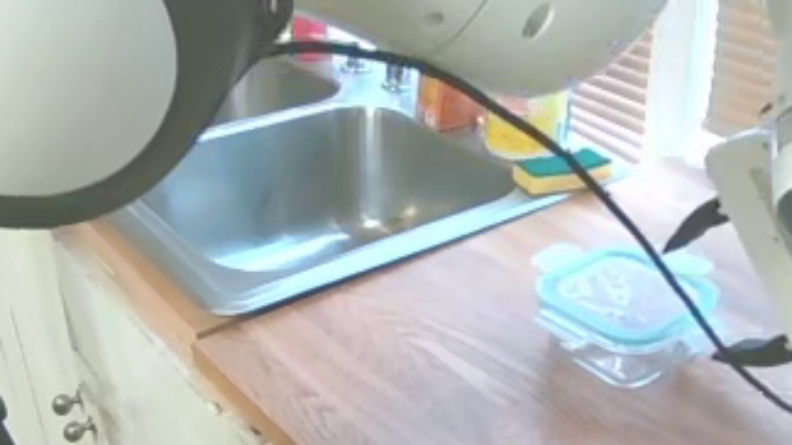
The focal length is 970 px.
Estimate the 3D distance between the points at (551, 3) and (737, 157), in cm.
37.0
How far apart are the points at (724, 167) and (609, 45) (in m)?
0.353
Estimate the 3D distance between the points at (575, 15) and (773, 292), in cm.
39.8
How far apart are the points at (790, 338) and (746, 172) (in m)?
0.119
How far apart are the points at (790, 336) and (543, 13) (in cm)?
42.0
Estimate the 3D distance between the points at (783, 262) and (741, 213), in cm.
4.4
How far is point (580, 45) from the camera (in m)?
0.321
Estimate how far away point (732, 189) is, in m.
0.660
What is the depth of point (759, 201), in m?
0.644
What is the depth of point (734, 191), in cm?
65.9
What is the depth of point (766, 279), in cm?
66.2
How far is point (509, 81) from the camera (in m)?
0.332
